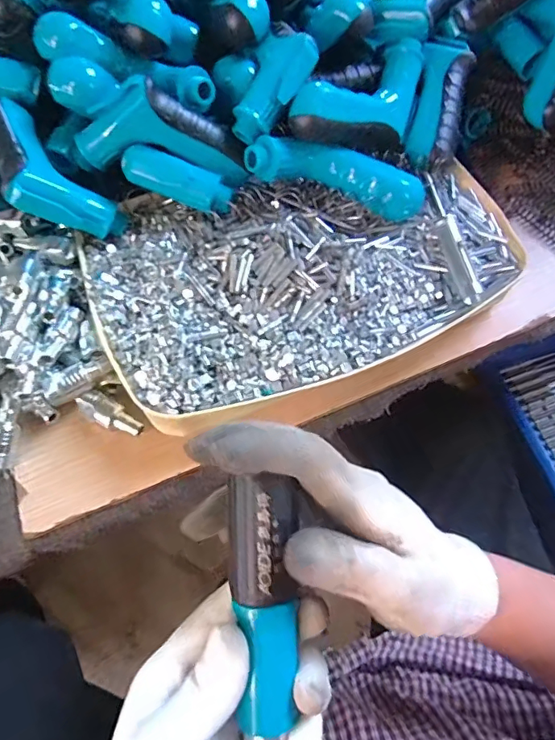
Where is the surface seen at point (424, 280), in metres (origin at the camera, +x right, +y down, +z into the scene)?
(0.116, -0.070, 0.379)

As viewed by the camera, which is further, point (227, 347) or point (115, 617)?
point (115, 617)

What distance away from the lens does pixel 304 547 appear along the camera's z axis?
0.216 meters

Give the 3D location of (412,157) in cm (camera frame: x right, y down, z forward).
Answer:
(11.5, -18.2, 40.8)

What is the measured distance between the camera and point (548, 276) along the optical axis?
434 millimetres

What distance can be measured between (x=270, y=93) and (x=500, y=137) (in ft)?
0.832

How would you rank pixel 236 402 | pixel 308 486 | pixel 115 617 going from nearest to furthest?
pixel 308 486
pixel 236 402
pixel 115 617

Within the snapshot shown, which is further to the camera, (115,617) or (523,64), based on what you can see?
(115,617)

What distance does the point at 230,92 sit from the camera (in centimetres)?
40.3

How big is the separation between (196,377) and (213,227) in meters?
0.136

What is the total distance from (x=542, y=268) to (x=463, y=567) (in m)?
0.312

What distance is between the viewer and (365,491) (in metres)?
0.232

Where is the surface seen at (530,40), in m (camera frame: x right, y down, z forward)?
(0.230, -0.300, 0.427)

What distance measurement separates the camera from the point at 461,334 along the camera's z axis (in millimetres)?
405

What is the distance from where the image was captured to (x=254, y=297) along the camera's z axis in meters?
0.353

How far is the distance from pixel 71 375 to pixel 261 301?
0.149 meters

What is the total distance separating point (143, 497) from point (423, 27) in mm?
449

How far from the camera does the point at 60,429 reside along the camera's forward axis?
383 mm

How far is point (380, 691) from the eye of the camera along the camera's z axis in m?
0.374

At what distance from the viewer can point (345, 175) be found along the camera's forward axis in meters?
0.392

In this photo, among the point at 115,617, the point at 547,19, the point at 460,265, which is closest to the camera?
the point at 460,265

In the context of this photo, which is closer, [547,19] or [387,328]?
[387,328]

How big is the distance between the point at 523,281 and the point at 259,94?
0.908ft
